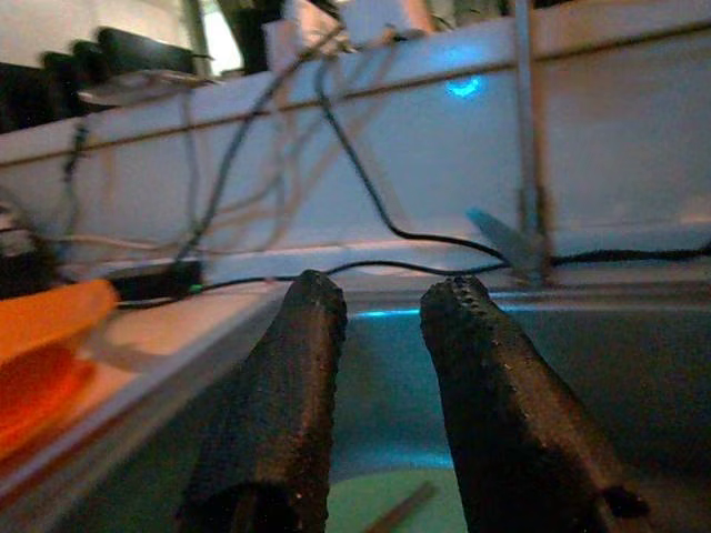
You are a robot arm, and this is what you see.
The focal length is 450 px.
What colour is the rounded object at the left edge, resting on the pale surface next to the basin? Orange
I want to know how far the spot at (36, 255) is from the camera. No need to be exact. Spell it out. Six hundred forty-five millimetres
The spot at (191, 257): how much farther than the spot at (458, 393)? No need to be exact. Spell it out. Four hundred ninety-six millimetres
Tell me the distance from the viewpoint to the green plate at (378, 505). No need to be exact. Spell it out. Three hundred eighty-seven millimetres
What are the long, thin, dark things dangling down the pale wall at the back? Cables
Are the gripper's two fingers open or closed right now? Open
